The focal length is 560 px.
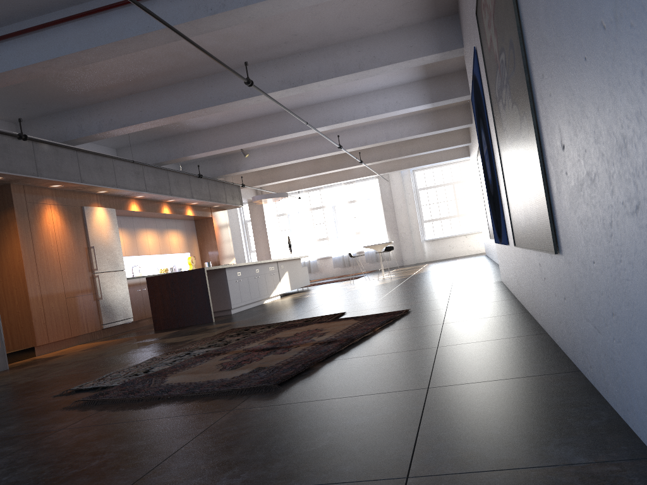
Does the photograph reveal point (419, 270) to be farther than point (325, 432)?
Yes

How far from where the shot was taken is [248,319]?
896cm

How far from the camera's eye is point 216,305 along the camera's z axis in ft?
35.6

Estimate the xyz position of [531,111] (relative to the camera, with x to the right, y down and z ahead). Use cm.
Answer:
(91, -71, 278)

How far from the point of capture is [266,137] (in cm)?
1181

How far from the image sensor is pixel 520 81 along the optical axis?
305 cm

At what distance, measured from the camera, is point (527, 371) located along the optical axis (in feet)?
9.54

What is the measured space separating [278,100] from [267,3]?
5.14m

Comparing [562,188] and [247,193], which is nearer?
[562,188]

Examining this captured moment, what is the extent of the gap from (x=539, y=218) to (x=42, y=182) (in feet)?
27.5

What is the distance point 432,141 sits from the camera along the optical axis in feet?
55.2

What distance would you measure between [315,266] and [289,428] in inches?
815

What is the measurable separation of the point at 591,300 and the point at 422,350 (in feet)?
6.04

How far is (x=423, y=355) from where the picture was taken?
12.3 ft

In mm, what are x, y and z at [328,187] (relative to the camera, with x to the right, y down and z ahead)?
(-797, -2782, 23274)

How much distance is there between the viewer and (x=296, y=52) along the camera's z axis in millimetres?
8609

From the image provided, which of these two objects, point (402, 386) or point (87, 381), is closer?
point (402, 386)

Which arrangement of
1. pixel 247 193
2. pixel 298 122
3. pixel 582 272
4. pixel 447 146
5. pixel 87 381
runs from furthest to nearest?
pixel 247 193 > pixel 447 146 > pixel 298 122 > pixel 87 381 > pixel 582 272

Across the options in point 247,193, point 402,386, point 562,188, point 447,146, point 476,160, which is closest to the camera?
point 562,188

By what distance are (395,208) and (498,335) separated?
18.7m

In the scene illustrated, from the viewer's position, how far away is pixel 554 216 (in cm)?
276

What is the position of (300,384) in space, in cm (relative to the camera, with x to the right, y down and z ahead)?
(-29, 81, 348)

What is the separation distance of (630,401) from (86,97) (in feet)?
30.7
